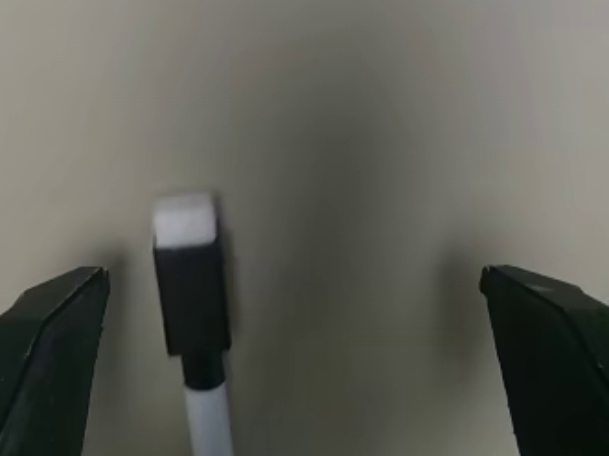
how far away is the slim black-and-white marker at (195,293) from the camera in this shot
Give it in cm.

15

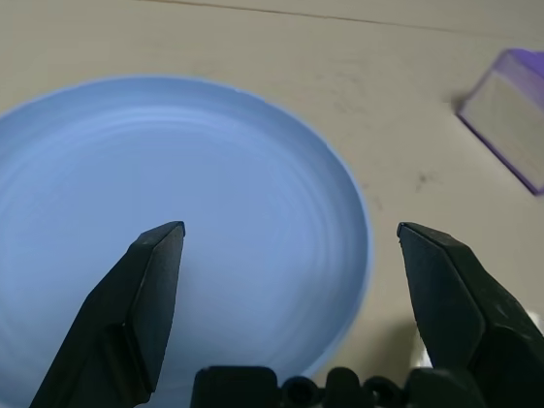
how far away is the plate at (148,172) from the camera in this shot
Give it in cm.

21

